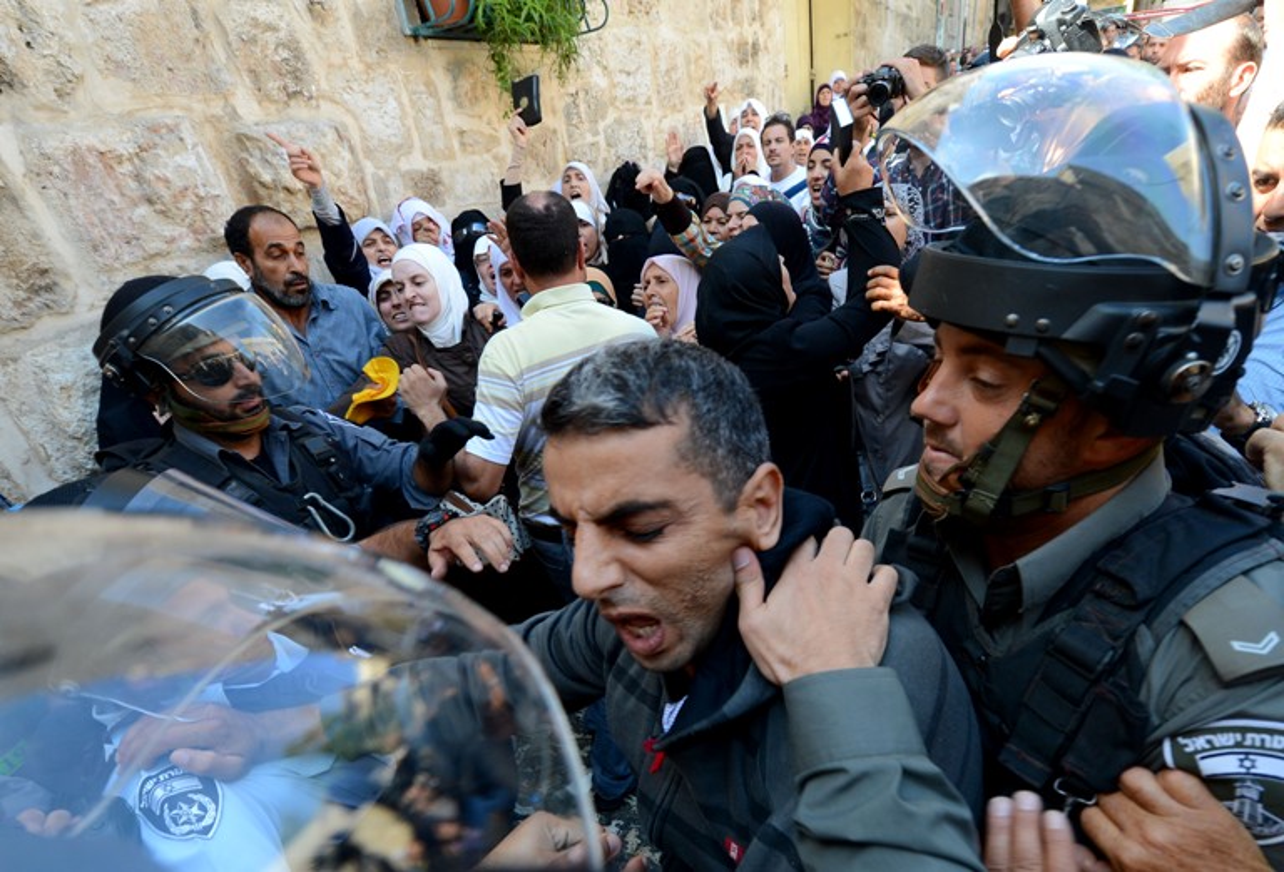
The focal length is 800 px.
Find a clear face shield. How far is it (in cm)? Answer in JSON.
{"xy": [1069, 162], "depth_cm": 64.6}
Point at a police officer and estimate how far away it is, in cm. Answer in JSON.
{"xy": [239, 420], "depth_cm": 113.9}
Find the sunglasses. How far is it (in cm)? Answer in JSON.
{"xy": [219, 368], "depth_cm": 112.1}
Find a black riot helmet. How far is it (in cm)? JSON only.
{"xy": [1094, 236], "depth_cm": 63.2}
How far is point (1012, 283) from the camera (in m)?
0.641
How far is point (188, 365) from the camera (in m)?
1.097
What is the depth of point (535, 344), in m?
1.269
